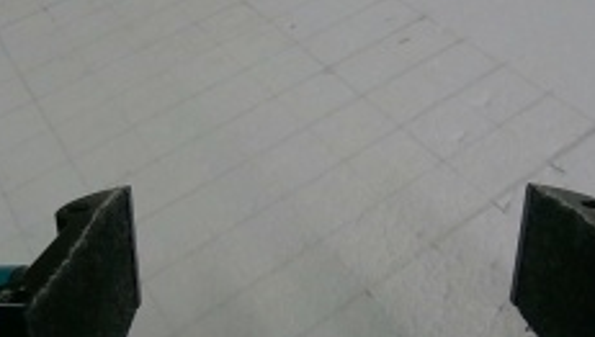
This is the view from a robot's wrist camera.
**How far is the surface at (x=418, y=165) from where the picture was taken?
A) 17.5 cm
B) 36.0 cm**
A

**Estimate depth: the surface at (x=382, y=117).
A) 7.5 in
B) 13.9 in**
A

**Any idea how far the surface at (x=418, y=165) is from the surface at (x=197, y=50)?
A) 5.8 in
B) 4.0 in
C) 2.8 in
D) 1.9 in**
B

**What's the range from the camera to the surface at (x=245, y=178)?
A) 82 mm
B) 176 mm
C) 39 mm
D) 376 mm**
B

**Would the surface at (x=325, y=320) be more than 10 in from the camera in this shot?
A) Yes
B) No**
B

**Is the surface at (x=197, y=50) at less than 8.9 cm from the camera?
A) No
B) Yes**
A

